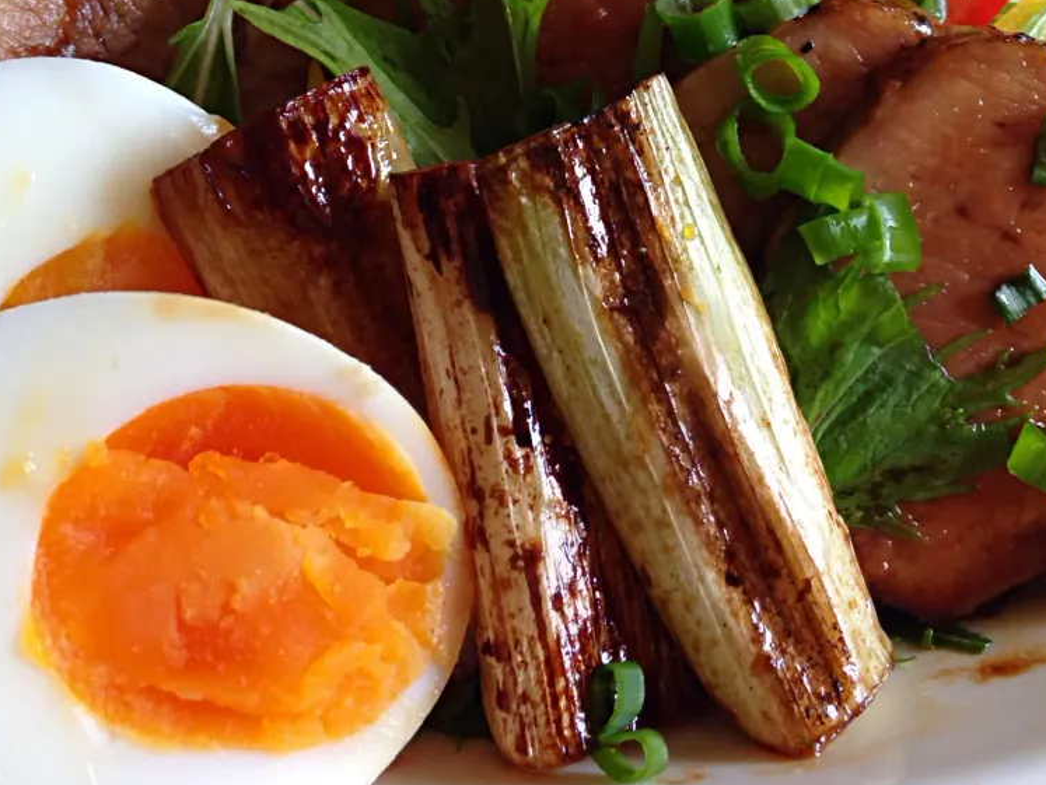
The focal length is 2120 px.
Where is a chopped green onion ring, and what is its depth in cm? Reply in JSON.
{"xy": [790, 164], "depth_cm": 18.5}
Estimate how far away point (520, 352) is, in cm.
17.6
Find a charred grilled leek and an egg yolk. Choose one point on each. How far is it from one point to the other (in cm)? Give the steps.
Charred grilled leek: pixel (685, 412), depth ~ 17.2 cm
Egg yolk: pixel (241, 574), depth ~ 16.7 cm
Difference across the image ~ 3.7 cm
Depth difference = 17.2 - 16.7 = 0.5 cm
Distance = sqrt(difference across the image**2 + depth difference**2) = sqrt(3.7**2 + 0.5**2) = 3.7 cm
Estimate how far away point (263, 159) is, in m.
0.180
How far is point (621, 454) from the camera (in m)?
0.173
